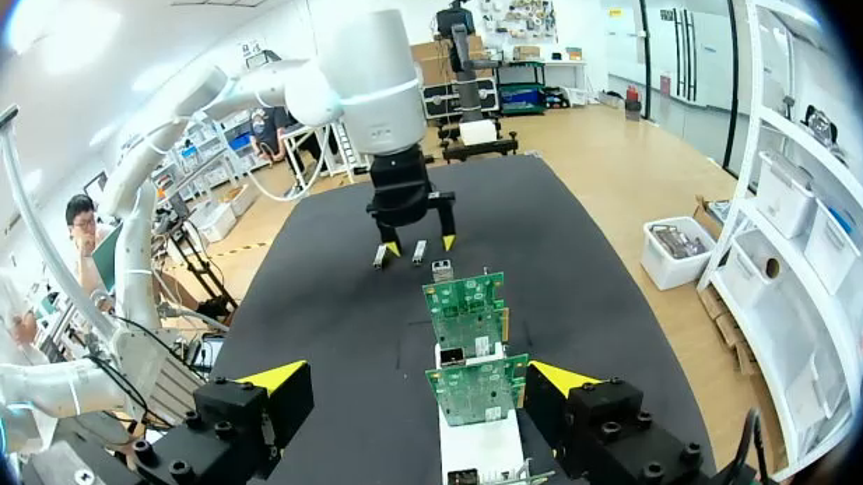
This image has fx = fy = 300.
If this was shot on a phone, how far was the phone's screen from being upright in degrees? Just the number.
37
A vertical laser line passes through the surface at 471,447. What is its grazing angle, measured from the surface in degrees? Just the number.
88
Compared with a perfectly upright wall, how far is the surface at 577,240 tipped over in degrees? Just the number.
90
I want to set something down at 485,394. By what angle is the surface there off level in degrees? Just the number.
88
